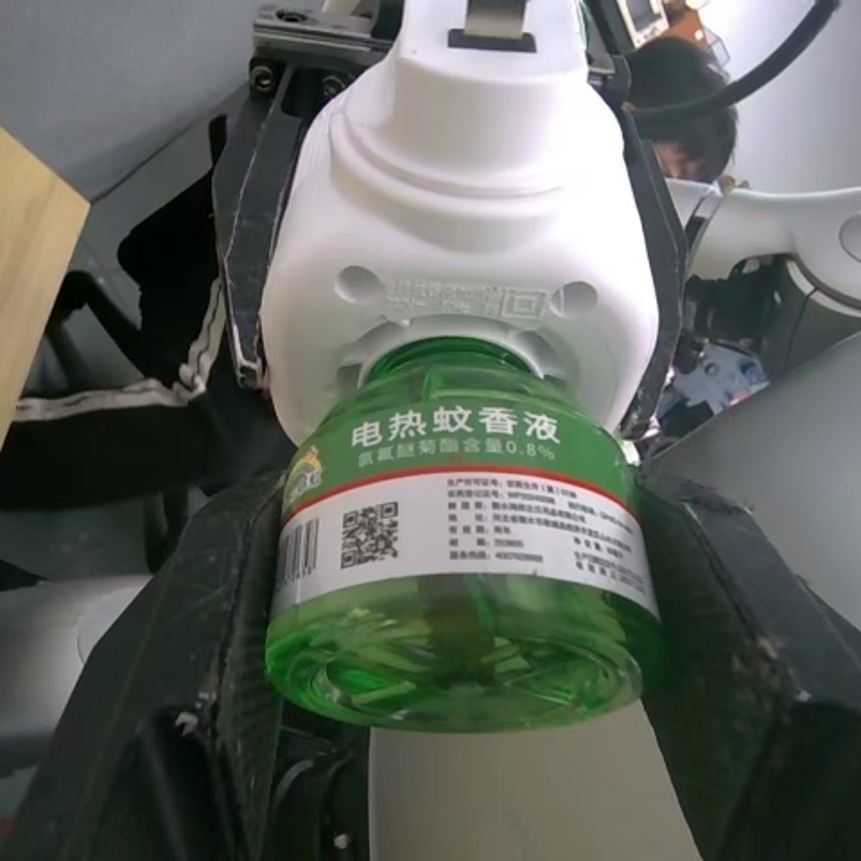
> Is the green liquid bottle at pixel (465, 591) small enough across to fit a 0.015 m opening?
No
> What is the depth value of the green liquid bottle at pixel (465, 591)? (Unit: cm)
6.2 cm from the camera.
